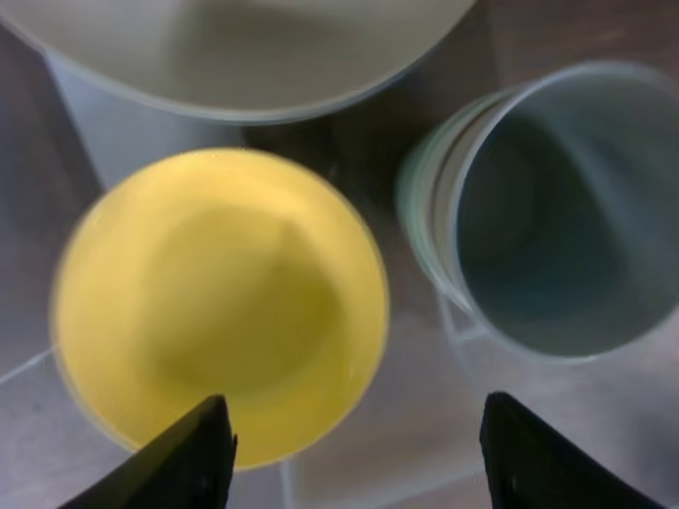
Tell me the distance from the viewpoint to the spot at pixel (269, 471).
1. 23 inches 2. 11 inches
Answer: 2.
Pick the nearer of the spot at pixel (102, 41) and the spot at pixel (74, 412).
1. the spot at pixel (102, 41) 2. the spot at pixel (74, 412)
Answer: 1.
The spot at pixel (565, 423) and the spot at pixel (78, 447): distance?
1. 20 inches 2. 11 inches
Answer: 2.
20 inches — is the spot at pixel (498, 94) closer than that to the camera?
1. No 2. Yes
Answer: 2.
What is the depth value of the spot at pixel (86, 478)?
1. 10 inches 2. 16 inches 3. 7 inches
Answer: 1.
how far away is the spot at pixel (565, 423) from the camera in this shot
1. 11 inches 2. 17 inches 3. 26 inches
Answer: 1.
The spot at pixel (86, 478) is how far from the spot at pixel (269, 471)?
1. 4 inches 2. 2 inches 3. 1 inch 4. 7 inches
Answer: 1.
